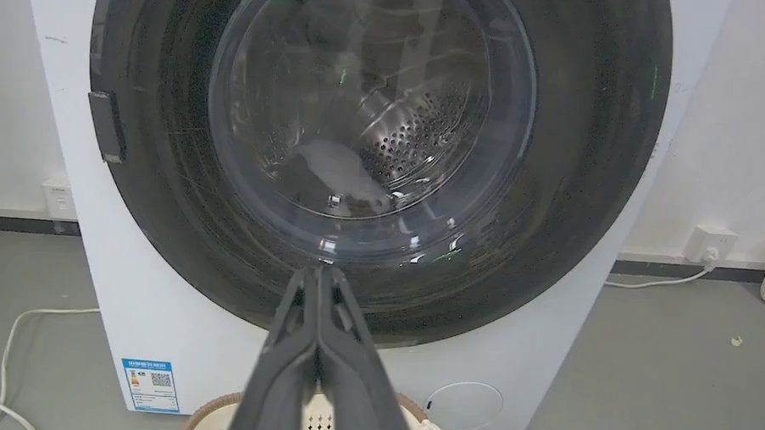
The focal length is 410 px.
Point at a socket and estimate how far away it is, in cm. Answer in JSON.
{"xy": [712, 237], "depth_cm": 103.7}
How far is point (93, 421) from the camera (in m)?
0.644
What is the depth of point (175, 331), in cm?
54.0
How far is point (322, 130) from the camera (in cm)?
44.2
